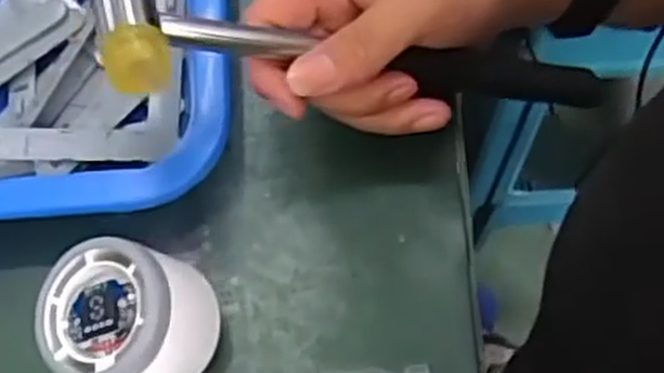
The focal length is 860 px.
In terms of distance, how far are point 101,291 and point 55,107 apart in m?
0.12

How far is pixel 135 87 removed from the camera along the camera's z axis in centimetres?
31.2

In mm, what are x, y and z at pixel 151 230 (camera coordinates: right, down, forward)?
(-84, 21, 396)

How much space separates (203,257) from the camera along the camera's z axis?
39.1cm

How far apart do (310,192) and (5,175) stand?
13.9 cm

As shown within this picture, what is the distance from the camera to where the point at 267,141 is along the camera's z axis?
0.42 metres

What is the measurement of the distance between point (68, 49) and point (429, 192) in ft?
0.62

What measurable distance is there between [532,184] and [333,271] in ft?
2.41

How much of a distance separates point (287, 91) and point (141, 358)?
0.12 m

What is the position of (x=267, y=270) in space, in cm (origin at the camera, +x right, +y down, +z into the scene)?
(-3.0, 3.8, 39.1)

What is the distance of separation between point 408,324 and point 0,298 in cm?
18.6

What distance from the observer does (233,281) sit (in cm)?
38.7

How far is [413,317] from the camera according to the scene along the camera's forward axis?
0.38 metres

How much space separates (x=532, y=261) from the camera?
3.690 feet

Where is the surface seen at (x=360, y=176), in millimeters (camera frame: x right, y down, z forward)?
(13, -5, 409)

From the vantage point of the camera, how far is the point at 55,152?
0.39 metres

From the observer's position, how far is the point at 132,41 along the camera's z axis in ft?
1.00

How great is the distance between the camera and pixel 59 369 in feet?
1.07
